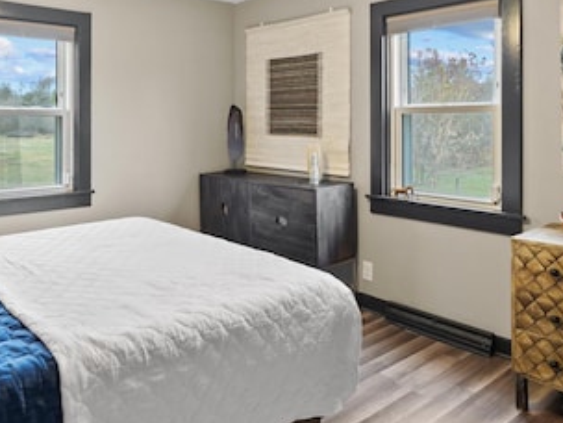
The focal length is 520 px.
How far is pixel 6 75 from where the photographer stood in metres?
3.38

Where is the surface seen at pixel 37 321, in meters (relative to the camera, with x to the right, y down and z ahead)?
(-0.79, 0.35, 1.65)

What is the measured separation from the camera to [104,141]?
3870 mm

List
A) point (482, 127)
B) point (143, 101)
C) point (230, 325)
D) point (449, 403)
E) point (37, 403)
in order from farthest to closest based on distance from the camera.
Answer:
point (143, 101) → point (482, 127) → point (449, 403) → point (230, 325) → point (37, 403)

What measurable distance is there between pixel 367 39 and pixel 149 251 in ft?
7.28

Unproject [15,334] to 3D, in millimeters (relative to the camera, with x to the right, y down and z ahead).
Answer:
(-828, 375, 1587)

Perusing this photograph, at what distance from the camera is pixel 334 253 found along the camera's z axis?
3753 millimetres

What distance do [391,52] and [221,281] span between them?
2.27 metres

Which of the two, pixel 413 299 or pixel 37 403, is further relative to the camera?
pixel 413 299

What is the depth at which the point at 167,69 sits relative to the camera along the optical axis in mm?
4170

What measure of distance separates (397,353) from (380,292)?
24.8 inches

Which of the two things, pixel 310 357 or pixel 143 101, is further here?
pixel 143 101

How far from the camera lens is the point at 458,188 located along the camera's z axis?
3469mm

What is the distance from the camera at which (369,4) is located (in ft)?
11.8

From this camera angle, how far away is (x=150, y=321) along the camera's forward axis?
169 cm

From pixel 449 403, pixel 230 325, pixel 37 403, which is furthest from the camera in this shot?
pixel 449 403

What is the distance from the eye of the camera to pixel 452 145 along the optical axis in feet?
11.3

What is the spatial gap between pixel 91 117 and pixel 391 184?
2266mm

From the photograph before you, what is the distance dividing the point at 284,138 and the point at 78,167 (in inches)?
65.8

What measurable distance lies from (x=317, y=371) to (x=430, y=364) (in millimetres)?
1262

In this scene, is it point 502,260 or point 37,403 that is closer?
point 37,403

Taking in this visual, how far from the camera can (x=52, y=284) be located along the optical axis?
2.02 m

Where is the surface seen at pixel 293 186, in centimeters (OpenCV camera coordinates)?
(7, -20, 374)
